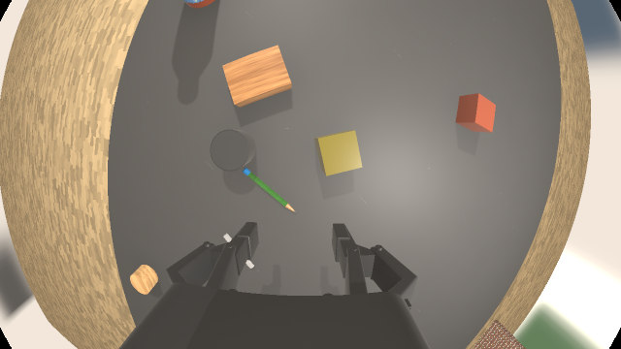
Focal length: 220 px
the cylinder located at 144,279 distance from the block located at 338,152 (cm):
36.5
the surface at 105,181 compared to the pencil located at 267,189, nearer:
pencil located at 267,189
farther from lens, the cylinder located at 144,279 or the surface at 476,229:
surface at 476,229
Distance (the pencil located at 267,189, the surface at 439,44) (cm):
33.9
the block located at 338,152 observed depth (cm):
22.9
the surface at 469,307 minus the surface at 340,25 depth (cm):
13.3
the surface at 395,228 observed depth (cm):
30.0
